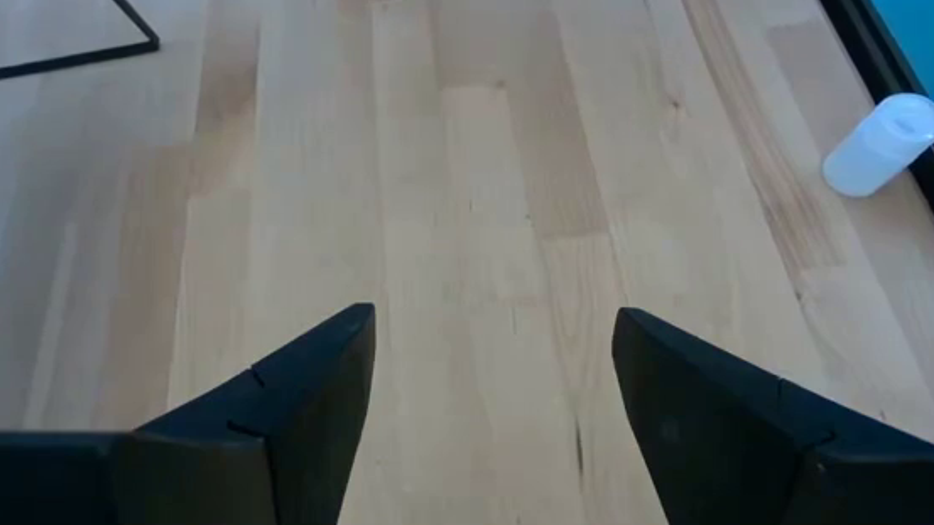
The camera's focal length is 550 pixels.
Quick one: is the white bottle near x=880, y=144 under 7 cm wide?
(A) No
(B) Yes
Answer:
(B) Yes
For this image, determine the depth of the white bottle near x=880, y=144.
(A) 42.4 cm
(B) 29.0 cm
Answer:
(B) 29.0 cm
